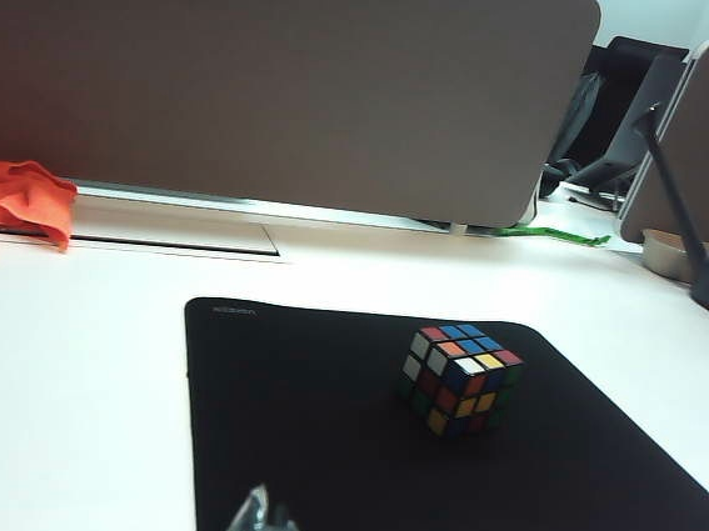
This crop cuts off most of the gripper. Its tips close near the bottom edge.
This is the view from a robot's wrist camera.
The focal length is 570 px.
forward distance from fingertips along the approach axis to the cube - 24.3 centimeters
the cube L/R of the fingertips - right
